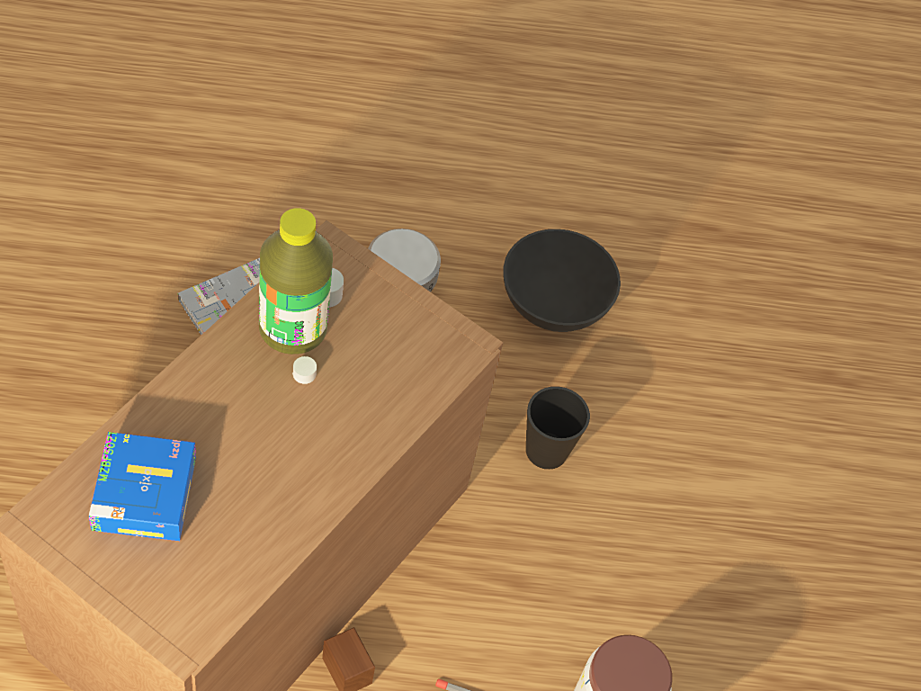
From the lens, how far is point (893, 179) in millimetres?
2021

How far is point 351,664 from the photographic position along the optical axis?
60.33 inches

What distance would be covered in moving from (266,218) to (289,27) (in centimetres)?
31.1

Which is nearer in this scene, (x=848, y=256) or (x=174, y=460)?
(x=174, y=460)

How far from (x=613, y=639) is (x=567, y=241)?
540 millimetres

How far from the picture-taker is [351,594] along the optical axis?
154.8 centimetres

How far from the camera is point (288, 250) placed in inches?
53.16

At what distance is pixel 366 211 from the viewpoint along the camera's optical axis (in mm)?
1896

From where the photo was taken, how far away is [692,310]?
73.62 inches

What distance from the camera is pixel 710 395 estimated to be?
1807 mm

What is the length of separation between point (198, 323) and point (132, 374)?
0.092 meters

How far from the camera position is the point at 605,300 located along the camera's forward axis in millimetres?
1829

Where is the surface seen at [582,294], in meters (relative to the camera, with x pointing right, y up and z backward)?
(0.142, 0.059, -1.858)

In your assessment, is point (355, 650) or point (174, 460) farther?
point (355, 650)

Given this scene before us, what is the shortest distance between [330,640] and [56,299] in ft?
1.718

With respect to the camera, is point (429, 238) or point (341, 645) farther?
point (429, 238)

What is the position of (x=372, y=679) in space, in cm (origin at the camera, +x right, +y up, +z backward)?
(-8.6, -32.7, -156.2)
